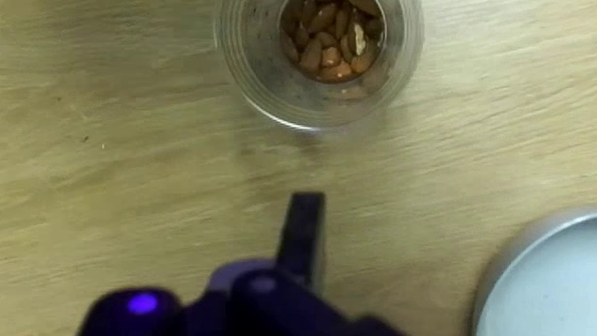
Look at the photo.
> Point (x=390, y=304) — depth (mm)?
454
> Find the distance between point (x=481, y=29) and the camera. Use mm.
419
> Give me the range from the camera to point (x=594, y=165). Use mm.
425
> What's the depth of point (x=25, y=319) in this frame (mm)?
482
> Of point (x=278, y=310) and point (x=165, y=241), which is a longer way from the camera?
point (x=165, y=241)
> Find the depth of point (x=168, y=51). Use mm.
442
